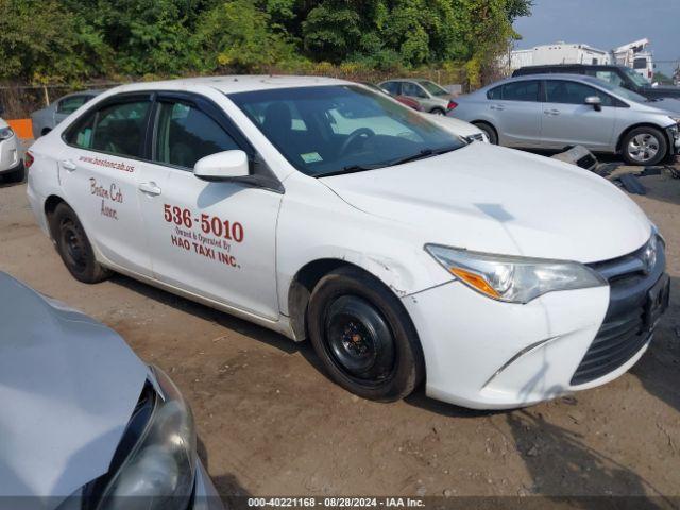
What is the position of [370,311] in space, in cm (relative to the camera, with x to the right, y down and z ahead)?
(15, 27, 302)

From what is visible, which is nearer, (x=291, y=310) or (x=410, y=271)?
(x=410, y=271)

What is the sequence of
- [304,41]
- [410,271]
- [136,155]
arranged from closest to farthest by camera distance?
[410,271], [136,155], [304,41]

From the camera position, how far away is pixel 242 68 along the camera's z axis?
86.3ft

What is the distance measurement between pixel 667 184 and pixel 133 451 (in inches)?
319

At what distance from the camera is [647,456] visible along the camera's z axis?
2.79m

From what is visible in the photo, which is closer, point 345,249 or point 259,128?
point 345,249

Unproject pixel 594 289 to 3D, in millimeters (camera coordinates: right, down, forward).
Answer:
(1095, 149, 2715)

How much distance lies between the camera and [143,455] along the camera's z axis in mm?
1680

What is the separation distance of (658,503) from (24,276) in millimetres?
5112

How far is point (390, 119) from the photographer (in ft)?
13.8

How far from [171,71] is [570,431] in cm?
2520

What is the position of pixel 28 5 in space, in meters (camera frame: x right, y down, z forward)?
(-11.32, -9.04, 22.89)

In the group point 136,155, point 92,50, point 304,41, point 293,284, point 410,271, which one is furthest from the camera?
point 304,41

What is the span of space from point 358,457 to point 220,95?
88.1 inches

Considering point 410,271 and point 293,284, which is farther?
point 293,284

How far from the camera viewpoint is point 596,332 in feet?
8.98

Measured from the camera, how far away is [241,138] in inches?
141

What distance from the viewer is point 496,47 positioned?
109ft

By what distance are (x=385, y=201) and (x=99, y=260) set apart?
2711 mm

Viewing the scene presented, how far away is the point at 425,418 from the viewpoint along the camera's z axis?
315 cm

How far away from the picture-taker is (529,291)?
2.67m

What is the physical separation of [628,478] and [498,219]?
1.23m
